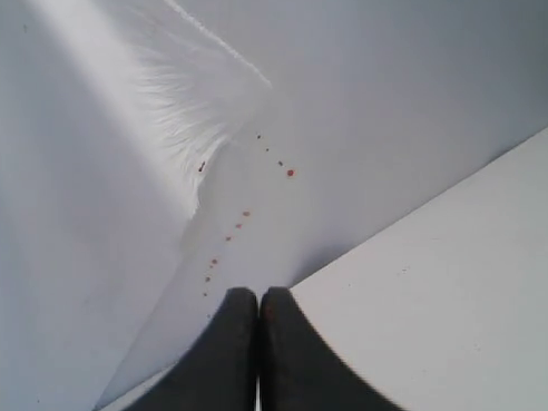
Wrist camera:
How far into the scene is point 94,82, counting from the camera? Round it.
26 in
How far from the camera would you say point 290,317 is? Round it.
4 in
20 in — is point 109,257 closer than that to the camera?
Nope
Is distance camera to point 214,294 smaller than 50 in?
Yep
Depth comparison between point 354,233 and point 363,317: which is farther?
Point 354,233
For this image, determine the depth of point 241,186. Round it.
29 in
How far apart, point to point, are point 214,294 and point 241,186? Round it.
7 in
Judging from the image, how far is point 354,233 from point 109,257? Round it.
14 in
